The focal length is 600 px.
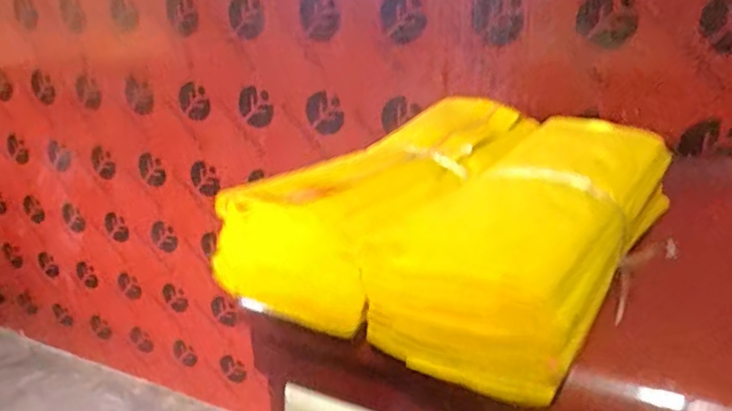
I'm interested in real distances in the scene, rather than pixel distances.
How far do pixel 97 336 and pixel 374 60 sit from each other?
3.452ft

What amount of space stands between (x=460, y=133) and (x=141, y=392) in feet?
3.88

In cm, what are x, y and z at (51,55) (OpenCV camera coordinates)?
(-69.5, -33.3, 131.7)

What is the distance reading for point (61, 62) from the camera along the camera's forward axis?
1331 mm

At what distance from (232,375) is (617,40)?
3.372ft

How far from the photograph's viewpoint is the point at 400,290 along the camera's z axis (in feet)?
1.11

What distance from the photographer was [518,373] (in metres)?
0.32

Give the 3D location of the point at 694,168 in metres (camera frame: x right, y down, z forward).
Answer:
(0.404, -0.046, 0.738)

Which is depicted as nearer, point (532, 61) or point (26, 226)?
point (532, 61)

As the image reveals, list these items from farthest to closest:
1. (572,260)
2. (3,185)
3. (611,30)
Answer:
(3,185), (611,30), (572,260)

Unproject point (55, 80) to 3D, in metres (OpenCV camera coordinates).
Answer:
(-0.736, -0.297, 1.410)

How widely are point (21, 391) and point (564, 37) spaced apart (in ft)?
4.76

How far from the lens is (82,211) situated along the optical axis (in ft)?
4.42

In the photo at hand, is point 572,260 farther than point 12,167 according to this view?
No

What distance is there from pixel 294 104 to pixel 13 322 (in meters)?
1.19

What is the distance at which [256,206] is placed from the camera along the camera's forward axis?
1.311 ft

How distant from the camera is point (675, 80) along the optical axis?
0.72 metres

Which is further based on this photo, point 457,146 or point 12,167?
point 12,167

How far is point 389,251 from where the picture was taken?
0.34 metres

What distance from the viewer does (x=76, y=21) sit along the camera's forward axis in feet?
3.83

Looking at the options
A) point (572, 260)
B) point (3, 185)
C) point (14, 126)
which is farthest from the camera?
point (3, 185)

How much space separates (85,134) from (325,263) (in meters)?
1.03

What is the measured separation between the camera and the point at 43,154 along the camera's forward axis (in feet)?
4.31
